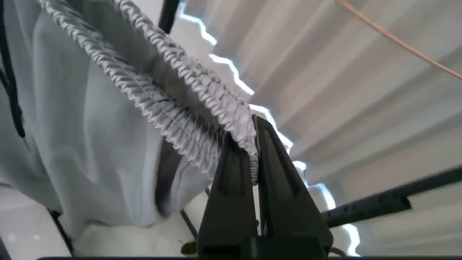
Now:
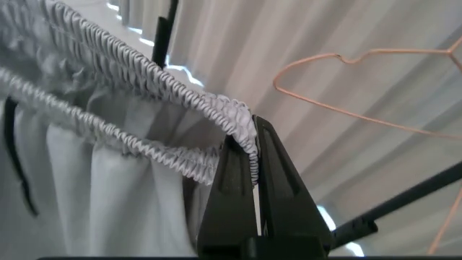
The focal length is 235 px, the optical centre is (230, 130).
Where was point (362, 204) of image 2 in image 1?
[369, 187]
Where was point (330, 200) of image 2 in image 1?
[335, 178]
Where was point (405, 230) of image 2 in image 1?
[409, 218]
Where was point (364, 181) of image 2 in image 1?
[377, 163]
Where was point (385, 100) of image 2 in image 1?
[423, 77]
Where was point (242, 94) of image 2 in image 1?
[259, 54]
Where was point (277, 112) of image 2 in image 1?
[295, 78]
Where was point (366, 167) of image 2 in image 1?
[383, 148]
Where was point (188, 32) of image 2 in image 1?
out of view
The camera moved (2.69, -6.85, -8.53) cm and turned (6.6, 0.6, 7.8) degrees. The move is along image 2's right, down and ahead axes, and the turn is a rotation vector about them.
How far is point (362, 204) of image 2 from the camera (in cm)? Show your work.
Match in image 1: (369, 187)
Lens distortion: small
Without the rotation = (369, 187) rotated by (-6.6, -0.6, -7.8) degrees = (378, 196)
Disparity in x = 378 - 362 = 16 px
Pixels from centre = 378 - 230 = 148 px
Depth = (focal length * move right - pixels from centre * move ahead) / disparity = (235 * 2.69 - 148 * (-8.53)) / 16 = (632.15 - (-1262.44)) / 16 = 1894.59 / 16 = 118.4 cm
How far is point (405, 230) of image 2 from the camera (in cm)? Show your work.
Match in image 1: (409, 218)
Lens distortion: small
Without the rotation = (409, 218) rotated by (-6.6, -0.6, -7.8) degrees = (426, 223)
Disparity in x = 426 - 405 = 21 px
Pixels from centre = 426 - 230 = 196 px
Depth = (focal length * move right - pixels from centre * move ahead) / disparity = (235 * 2.69 - 196 * (-8.53)) / 21 = (632.15 - (-1671.88)) / 21 = 2304.03 / 21 = 109.7 cm
